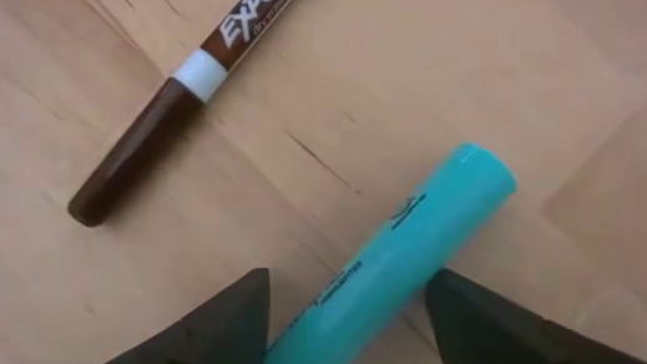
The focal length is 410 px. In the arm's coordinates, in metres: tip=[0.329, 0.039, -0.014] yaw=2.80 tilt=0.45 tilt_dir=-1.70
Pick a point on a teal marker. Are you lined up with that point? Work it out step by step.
Teal marker: pixel (382, 289)
Where the gripper would land: (355, 285)
Error right in the picture ≈ 0.006 m
Error up in the picture ≈ 0.000 m
Picture right, in the arm's axes = (cos(yaw), sin(yaw)) = (cos(2.80), sin(2.80)) = (-0.942, 0.335)
Picture up, in the arm's axes = (-sin(yaw), cos(yaw)) = (-0.335, -0.942)
Move = error right × picture right + error up × picture up = 0.006 × (-0.942, 0.335) + 0.000 × (-0.335, -0.942) = (-0.006, 0.002) m
New position = tip + move = (0.329, 0.039) + (-0.006, 0.002) = (0.323, 0.041) m
Distance to move = √((-0.006)² + 0.002²) = 0.006 m
Lined up (within 0.02 m)? 0.006 < 0.02, so yes
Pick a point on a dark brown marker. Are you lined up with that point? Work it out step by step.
Dark brown marker: pixel (181, 96)
Where the gripper would land: (355, 285)
Error right in the picture ≈ -0.047 m
Error up in the picture ≈ 0.050 m
Picture right, in the arm's axes = (cos(yaw), sin(yaw)) = (cos(2.80), sin(2.80)) = (-0.942, 0.335)
Picture up, in the arm's axes = (-sin(yaw), cos(yaw)) = (-0.335, -0.942)
Move = error right × picture right + error up × picture up = -0.047 × (-0.942, 0.335) + 0.050 × (-0.335, -0.942) = (0.028, -0.063) m
New position = tip + move = (0.329, 0.039) + (0.028, -0.063) = (0.357, -0.024) m
Distance to move = √(0.028² + (-0.063)²) = 0.069 m
Lined up (within 0.02 m)? 0.069 ≥ 0.02, so no
